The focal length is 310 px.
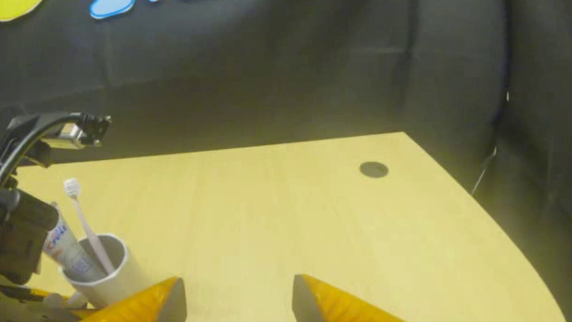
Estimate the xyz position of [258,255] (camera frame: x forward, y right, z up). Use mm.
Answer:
(390, -34, -146)

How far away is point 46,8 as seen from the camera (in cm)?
46.6

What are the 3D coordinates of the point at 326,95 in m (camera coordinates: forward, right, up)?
(0.611, 0.087, 0.154)

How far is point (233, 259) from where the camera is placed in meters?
0.385

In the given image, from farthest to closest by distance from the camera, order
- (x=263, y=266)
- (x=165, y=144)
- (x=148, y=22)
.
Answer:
(x=165, y=144) > (x=148, y=22) > (x=263, y=266)

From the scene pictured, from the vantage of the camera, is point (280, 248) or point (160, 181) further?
point (160, 181)

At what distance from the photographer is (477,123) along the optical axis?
2.134 feet

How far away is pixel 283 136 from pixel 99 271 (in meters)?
0.499

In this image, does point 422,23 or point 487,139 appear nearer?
point 422,23

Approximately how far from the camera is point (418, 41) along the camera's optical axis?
546 millimetres

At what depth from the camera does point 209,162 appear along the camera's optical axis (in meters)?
0.631

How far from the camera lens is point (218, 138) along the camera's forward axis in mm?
663

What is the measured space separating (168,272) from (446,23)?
2.408 ft

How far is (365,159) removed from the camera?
1.954 ft

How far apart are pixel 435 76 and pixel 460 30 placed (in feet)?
0.458

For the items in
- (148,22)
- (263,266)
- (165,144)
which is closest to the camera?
(263,266)

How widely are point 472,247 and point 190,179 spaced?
0.521 m

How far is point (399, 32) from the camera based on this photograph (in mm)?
537

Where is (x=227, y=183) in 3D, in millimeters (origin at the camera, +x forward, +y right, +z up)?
(554, -108, -49)

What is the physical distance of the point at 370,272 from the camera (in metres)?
0.351

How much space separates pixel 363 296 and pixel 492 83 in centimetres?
63.6

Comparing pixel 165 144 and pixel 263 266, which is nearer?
pixel 263 266

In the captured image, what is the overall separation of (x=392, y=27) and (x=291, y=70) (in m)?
0.238
